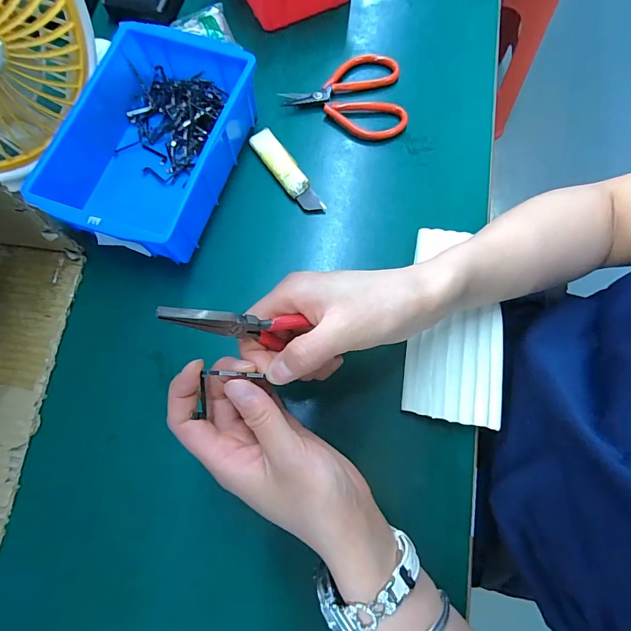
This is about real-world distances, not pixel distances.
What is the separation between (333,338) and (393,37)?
1.300ft

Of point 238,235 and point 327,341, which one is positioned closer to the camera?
point 327,341

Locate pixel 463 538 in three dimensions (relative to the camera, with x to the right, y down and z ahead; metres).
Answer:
(0.113, 0.170, 0.296)

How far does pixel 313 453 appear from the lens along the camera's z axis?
220 mm

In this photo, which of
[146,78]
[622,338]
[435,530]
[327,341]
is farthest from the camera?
[146,78]

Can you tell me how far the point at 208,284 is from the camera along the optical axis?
1.183ft

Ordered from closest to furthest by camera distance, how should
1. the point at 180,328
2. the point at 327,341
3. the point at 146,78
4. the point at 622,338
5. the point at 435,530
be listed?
the point at 327,341
the point at 622,338
the point at 435,530
the point at 180,328
the point at 146,78

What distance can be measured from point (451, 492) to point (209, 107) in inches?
16.15

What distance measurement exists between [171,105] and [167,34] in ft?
0.189

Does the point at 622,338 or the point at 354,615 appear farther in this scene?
the point at 622,338

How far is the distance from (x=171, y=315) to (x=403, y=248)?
238 mm

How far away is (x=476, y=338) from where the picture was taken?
325 millimetres

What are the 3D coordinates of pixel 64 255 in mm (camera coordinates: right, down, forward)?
(-232, -56, 359)

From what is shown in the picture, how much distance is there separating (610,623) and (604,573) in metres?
0.024

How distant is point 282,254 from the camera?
366 millimetres

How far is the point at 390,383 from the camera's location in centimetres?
31.6

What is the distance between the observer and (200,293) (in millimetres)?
358

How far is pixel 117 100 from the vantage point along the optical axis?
14.86 inches

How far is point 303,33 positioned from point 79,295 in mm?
375

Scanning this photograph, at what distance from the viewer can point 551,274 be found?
0.324 metres

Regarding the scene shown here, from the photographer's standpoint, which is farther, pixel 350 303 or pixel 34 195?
pixel 34 195

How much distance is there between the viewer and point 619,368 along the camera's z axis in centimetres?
23.2

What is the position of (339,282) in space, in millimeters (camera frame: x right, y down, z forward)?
(15, -20, 235)
